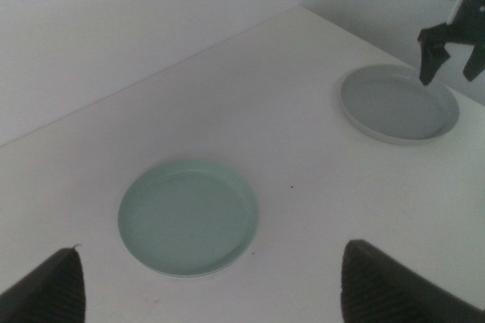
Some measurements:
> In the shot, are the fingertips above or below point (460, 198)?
below
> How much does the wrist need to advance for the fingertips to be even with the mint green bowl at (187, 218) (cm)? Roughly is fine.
40 centimetres
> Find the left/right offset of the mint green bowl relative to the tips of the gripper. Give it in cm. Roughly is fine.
2 centimetres left
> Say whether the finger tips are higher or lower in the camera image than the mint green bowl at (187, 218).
lower
